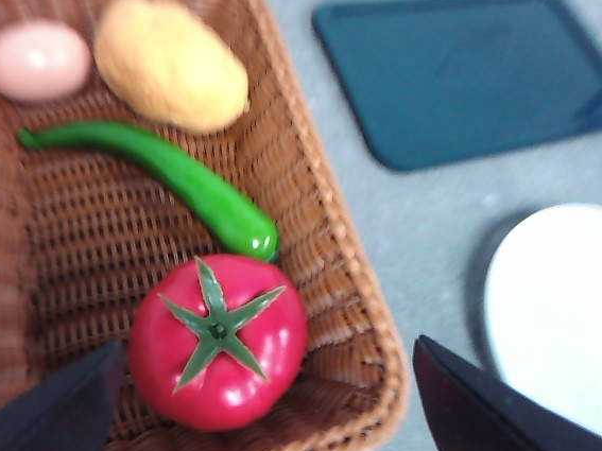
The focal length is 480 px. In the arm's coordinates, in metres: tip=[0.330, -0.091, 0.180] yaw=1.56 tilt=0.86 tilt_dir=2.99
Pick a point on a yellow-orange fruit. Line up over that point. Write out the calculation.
Yellow-orange fruit: at (171, 62)
Spot straight below the gripper: (241, 404)
Error right in the picture ≈ -0.044 m
Error up in the picture ≈ 0.178 m
Picture right, in the arm's axes = (cos(yaw), sin(yaw)) = (cos(1.56), sin(1.56)) = (0.011, 1.000)
Picture up, in the arm's axes = (-sin(yaw), cos(yaw)) = (-1.000, 0.011)
Move = error right × picture right + error up × picture up = -0.044 × (0.011, 1.000) + 0.178 × (-1.000, 0.011) = (-0.178, -0.042) m
Target = tip + move = (0.330, -0.091) + (-0.178, -0.042) = (0.152, -0.133) m
Length of the move = √((-0.178)² + (-0.042)²) = 0.183 m
Lined up before moving (within 0.02 m)? 0.183 ≥ 0.02, so no
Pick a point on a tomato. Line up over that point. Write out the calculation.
Tomato: at (220, 343)
Spot straight below the gripper: (241, 404)
Error right in the picture ≈ -0.010 m
Error up in the picture ≈ 0.023 m
Picture right, in the arm's axes = (cos(yaw), sin(yaw)) = (cos(1.56), sin(1.56)) = (0.011, 1.000)
Picture up, in the arm's axes = (-sin(yaw), cos(yaw)) = (-1.000, 0.011)
Move = error right × picture right + error up × picture up = -0.010 × (0.011, 1.000) + 0.023 × (-1.000, 0.011) = (-0.023, -0.010) m
Target = tip + move = (0.330, -0.091) + (-0.023, -0.010) = (0.307, -0.101) m
Length of the move = √((-0.023)² + (-0.010)²) = 0.025 m
Lined up before moving (within 0.02 m)? 0.025 ≥ 0.02, so no
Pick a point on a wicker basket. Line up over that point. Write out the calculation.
Wicker basket: at (342, 247)
Spot straight below the gripper: (241, 404)
Error right in the picture ≈ 0.050 m
Error up in the picture ≈ 0.078 m
Picture right, in the arm's axes = (cos(yaw), sin(yaw)) = (cos(1.56), sin(1.56)) = (0.011, 1.000)
Picture up, in the arm's axes = (-sin(yaw), cos(yaw)) = (-1.000, 0.011)
Move = error right × picture right + error up × picture up = 0.050 × (0.011, 1.000) + 0.078 × (-1.000, 0.011) = (-0.077, 0.051) m
Target = tip + move = (0.330, -0.091) + (-0.077, 0.051) = (0.253, -0.040) m
Length of the move = √((-0.077)² + 0.051²) = 0.092 m
Lined up before moving (within 0.02 m)? 0.092 ≥ 0.02, so no
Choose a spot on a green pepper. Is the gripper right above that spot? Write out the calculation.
Green pepper: at (162, 172)
Spot straight below the gripper: (241, 404)
Error right in the picture ≈ -0.044 m
Error up in the picture ≈ 0.128 m
Picture right, in the arm's axes = (cos(yaw), sin(yaw)) = (cos(1.56), sin(1.56)) = (0.011, 1.000)
Picture up, in the arm's axes = (-sin(yaw), cos(yaw)) = (-1.000, 0.011)
Move = error right × picture right + error up × picture up = -0.044 × (0.011, 1.000) + 0.128 × (-1.000, 0.011) = (-0.128, -0.043) m
Target = tip + move = (0.330, -0.091) + (-0.128, -0.043) = (0.202, -0.134) m
Length of the move = √((-0.128)² + (-0.043)²) = 0.135 m
Lined up (within 0.02 m)? 0.135 ≥ 0.02, so no
